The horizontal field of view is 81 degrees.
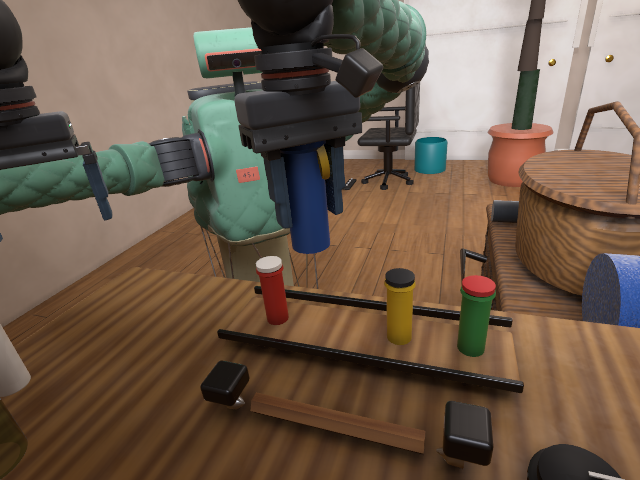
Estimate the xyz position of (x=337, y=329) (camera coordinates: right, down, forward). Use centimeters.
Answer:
(3.3, 16.9, 70.6)

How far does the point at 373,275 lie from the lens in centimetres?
249.3

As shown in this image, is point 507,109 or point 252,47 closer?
point 252,47

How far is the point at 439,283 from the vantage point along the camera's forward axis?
234.7 cm

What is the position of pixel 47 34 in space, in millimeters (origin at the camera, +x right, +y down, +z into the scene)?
(-1776, -1340, 2445)

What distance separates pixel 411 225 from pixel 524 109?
1.63 metres

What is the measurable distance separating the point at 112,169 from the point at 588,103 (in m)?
4.79

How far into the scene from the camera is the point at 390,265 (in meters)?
2.59

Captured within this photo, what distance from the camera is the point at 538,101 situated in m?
4.17

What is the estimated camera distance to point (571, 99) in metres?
4.20

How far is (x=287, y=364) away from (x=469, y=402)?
30.9 cm

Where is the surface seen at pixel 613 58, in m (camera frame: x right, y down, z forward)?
(2.971, -1.838, 3.797)

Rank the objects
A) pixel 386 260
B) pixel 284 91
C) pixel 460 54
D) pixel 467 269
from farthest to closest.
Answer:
pixel 460 54 → pixel 386 260 → pixel 467 269 → pixel 284 91

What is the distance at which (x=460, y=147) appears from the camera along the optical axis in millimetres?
4648

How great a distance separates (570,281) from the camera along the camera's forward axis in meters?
1.18

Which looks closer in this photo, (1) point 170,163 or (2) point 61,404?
(2) point 61,404

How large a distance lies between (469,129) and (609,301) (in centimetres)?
403.7

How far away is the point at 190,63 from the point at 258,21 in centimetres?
399.1

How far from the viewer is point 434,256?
2.65 meters

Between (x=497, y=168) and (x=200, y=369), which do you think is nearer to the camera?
(x=200, y=369)

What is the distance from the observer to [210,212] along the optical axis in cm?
120.3

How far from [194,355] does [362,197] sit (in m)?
3.23

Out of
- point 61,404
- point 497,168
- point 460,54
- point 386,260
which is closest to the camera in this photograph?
point 61,404
